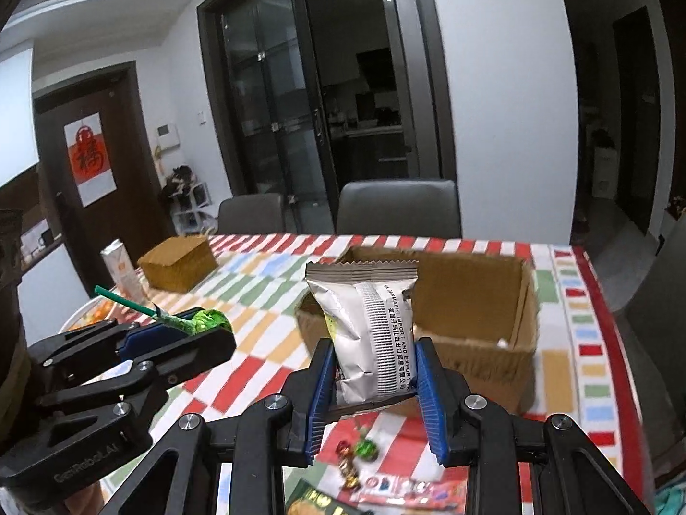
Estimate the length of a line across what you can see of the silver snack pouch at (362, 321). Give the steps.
Real span ≈ 5.5 cm
Edges: (361, 262), (364, 402)
Apparent span = √((364 - 361)² + (402 - 262)²) = 140 px
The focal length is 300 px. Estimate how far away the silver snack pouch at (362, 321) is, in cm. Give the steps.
Depth = focal length · real span / apparent span = 300 · 5.5 / 140 = 11.8 cm
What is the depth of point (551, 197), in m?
1.189
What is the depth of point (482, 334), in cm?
38.2
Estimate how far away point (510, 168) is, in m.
1.205
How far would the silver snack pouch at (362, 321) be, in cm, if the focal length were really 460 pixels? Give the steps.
Depth = focal length · real span / apparent span = 460 · 5.5 / 140 = 18.1 cm
